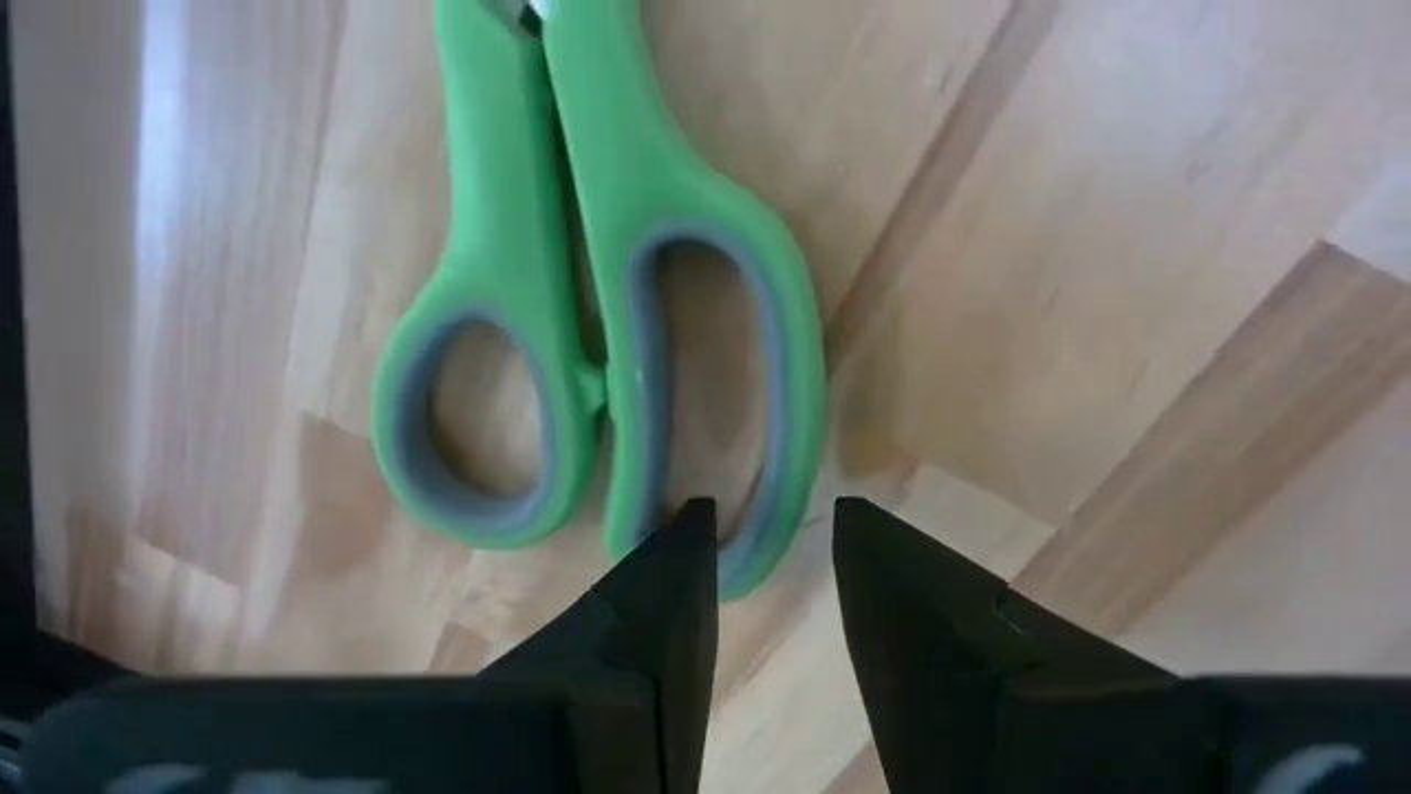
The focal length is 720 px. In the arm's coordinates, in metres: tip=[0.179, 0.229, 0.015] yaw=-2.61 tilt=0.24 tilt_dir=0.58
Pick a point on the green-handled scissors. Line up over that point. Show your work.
Green-handled scissors: pixel (565, 73)
Spot straight below the gripper: (777, 526)
Offset right in the picture: about -0.025 m
Offset up in the picture: about 0.064 m
Picture right, in the arm's axes = (cos(yaw), sin(yaw)) = (cos(-2.61), sin(-2.61)) = (-0.862, -0.507)
Picture up, in the arm's axes = (-sin(yaw), cos(yaw)) = (0.507, -0.862)
Move = offset right * picture right + offset up * picture up = -0.025 * (-0.862, -0.507) + 0.064 * (0.507, -0.862) = (0.054, -0.042) m
New position = tip + move = (0.179, 0.229) + (0.054, -0.042) = (0.233, 0.187) m
Length of the move = sqrt(0.054^2 + (-0.042)^2) = 0.068 m
Lined up before moving (within 0.02 m)? 0.068 >= 0.02, so no
